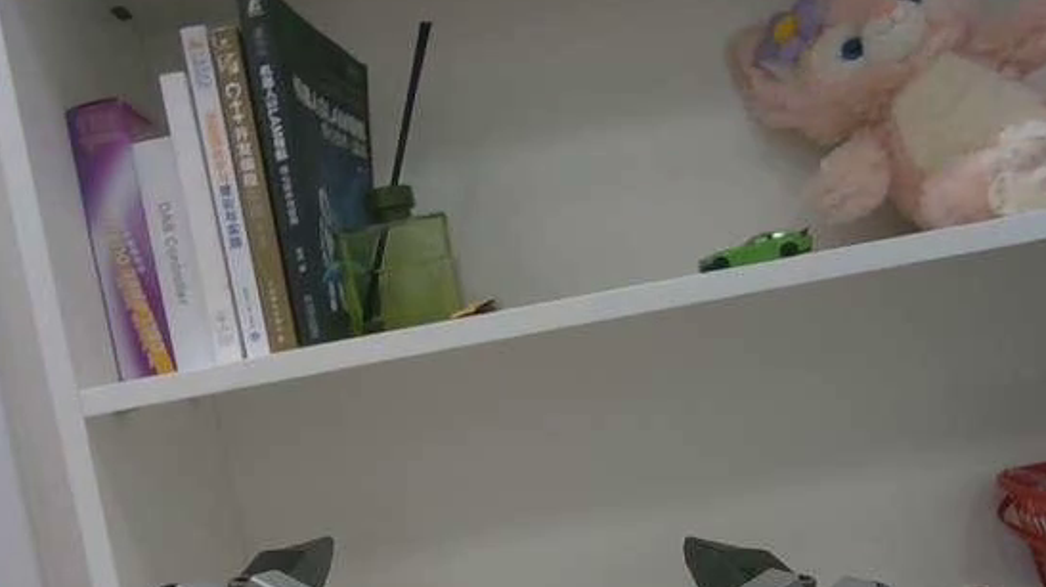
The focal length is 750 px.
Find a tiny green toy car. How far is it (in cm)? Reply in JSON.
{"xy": [767, 245], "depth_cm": 55.4}
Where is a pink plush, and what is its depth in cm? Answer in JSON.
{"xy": [892, 71], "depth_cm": 61.0}
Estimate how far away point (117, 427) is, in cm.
53.4
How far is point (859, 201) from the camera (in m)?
0.63
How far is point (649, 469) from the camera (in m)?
0.73
